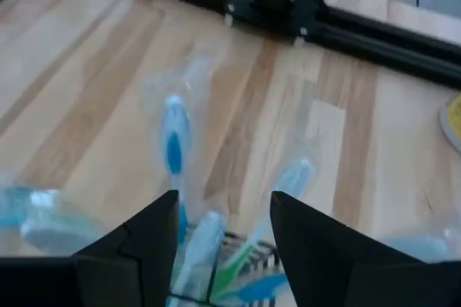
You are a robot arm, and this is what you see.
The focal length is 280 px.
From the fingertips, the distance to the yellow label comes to 384 millimetres.
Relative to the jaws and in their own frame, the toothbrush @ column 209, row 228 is 5 millimetres left, 35 millimetres down and 32 millimetres forward.
